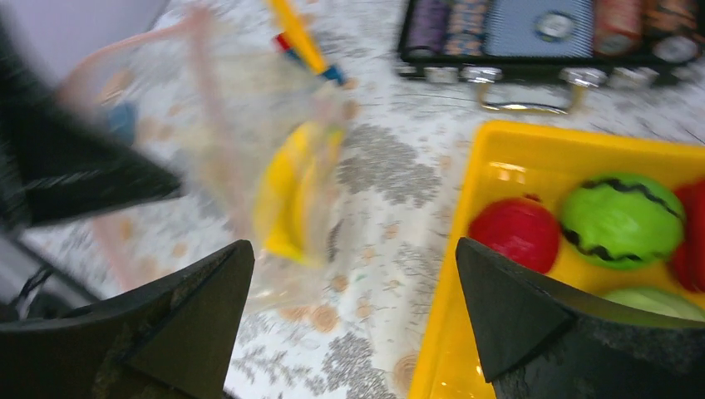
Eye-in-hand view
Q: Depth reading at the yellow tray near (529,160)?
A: 34.3 cm
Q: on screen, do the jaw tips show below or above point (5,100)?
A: below
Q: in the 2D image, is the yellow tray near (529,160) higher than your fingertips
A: yes
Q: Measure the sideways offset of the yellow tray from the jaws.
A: right by 16.7 cm
